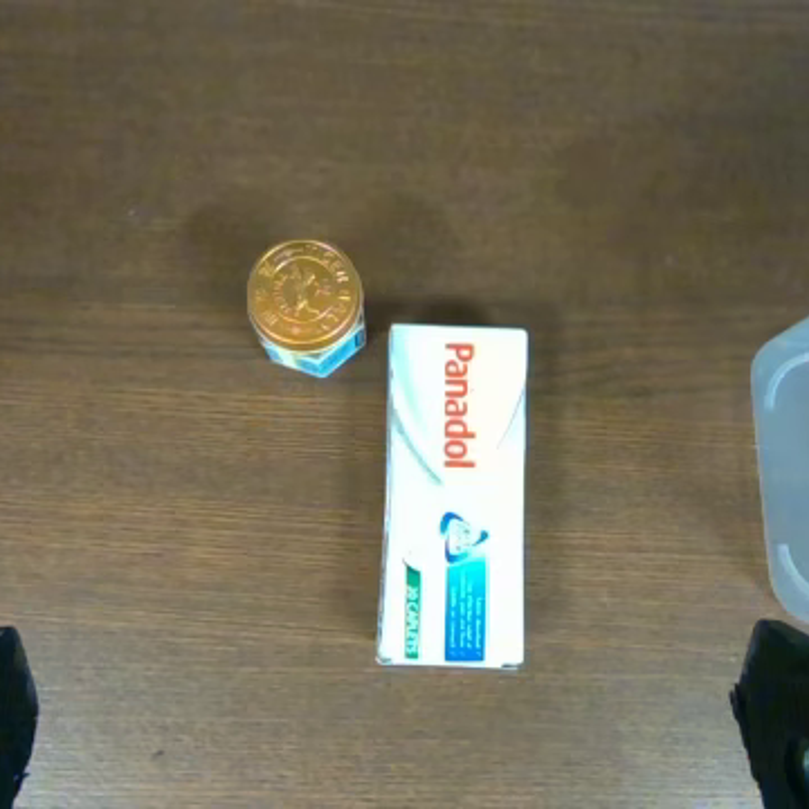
In the real world, how long is the white Panadol box @ (x=452, y=562)? Tell me briefly.

4.7 inches, roughly.

How wide do my fingers need to spread to hold the white Panadol box @ (x=452, y=562)? Tell me briefly.

1.9 inches or so.

The white Panadol box @ (x=452, y=562) is how far from the camera? Tell me briefly.

Somewhere near 10.0 inches.

The small gold-lidded jar @ (x=304, y=288) — depth? Tell me briefly.

Depth: 9.8 inches.

